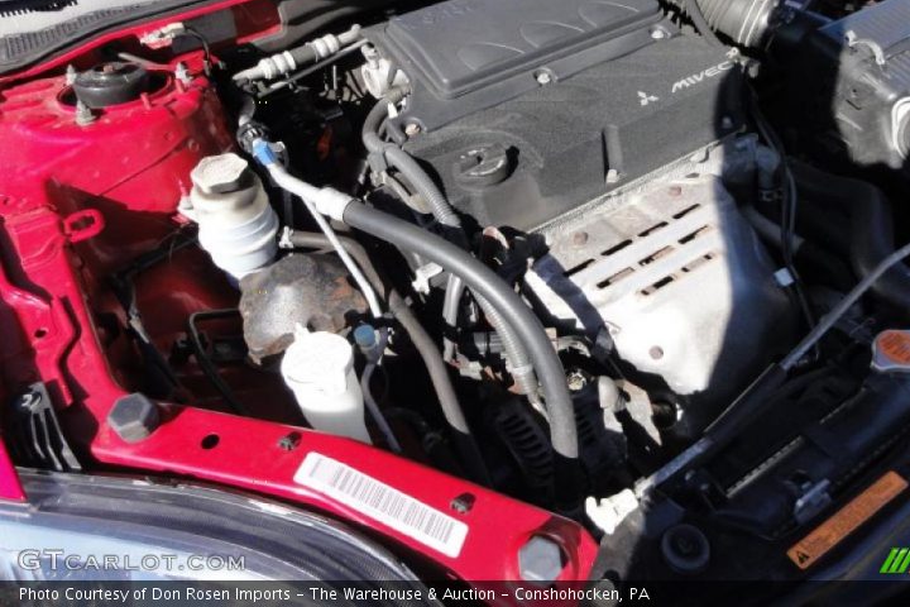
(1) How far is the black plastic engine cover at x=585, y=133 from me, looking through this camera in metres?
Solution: 1.24m
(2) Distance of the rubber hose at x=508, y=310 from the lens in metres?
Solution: 1.04m
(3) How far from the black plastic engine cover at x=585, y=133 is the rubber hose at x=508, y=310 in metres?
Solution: 0.29m
